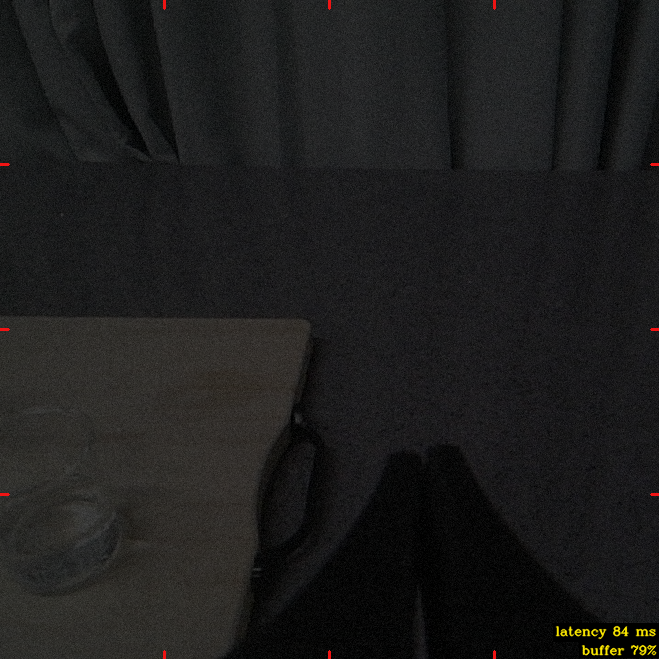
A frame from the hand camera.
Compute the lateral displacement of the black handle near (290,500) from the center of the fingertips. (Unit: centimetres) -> Left by 6.9 centimetres.
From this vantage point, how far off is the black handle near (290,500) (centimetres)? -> Roughly 34.0 centimetres.
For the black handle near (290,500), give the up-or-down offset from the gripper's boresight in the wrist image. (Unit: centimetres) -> Down by 13.6 centimetres.
